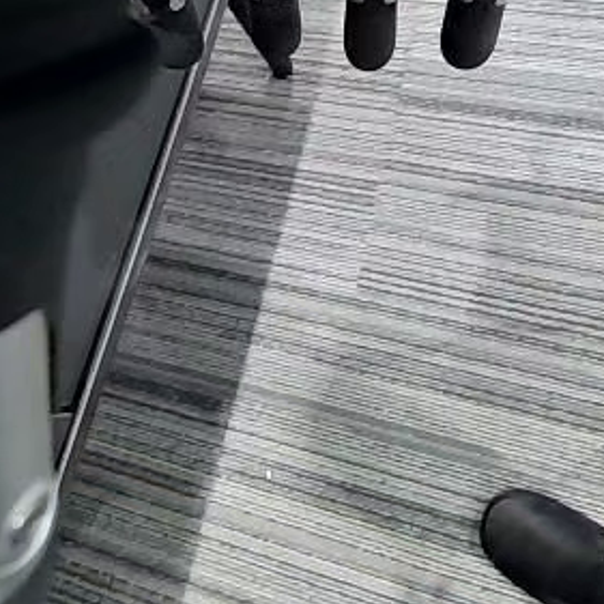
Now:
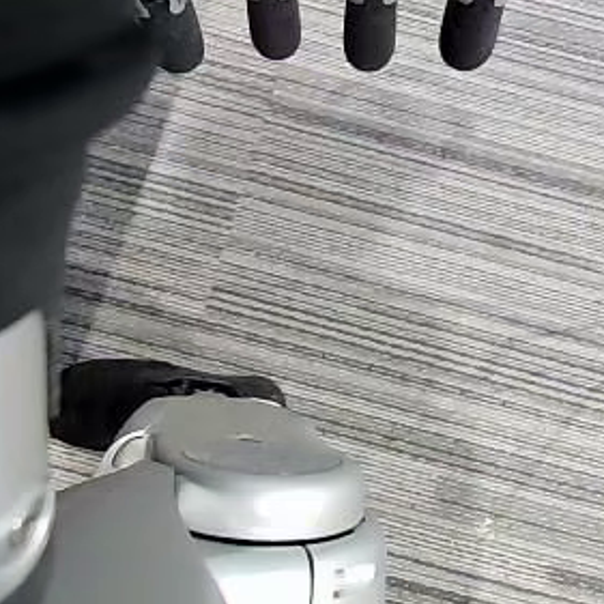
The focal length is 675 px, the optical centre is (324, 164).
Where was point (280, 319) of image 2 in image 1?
[426, 295]
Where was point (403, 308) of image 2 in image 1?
[549, 279]
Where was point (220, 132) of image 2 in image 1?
[356, 127]
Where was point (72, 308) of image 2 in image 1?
[242, 293]
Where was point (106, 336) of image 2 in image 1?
[273, 316]
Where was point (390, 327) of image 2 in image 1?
[537, 299]
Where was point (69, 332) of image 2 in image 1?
[242, 313]
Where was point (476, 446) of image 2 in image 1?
out of view
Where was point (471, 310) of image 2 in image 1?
out of view
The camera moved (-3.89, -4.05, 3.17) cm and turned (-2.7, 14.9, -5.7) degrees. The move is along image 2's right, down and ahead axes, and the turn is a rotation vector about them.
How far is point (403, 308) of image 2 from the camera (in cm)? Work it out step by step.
Same point in image 1: (549, 279)
Lens distortion: small
Corrected for the turn = (549, 279) rotated by (2.7, -14.9, 5.7) degrees = (355, 254)
Disparity in y = 254 - 308 = -54 px
Pixels from centre = 254 - 164 = 90 px
Depth = (focal length * move down - pixels from centre * move ahead) / disparity = (675 * (-4.05) - 90 * 3.17) / (-54) = (-2733.75 - 285.3) / (-54) = -3019.05 / (-54) = 55.9 cm
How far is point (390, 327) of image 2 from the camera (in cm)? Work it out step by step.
Same point in image 1: (537, 299)
Lens distortion: small
Corrected for the turn = (537, 299) rotated by (2.7, -14.9, 5.7) degrees = (342, 272)
Disparity in y = 272 - 327 = -55 px
Pixels from centre = 272 - 164 = 108 px
Depth = (focal length * move down - pixels from centre * move ahead) / disparity = (675 * (-4.05) - 108 * 3.17) / (-55) = (-2733.75 - 342.36) / (-55) = -3076.11 / (-55) = 55.9 cm
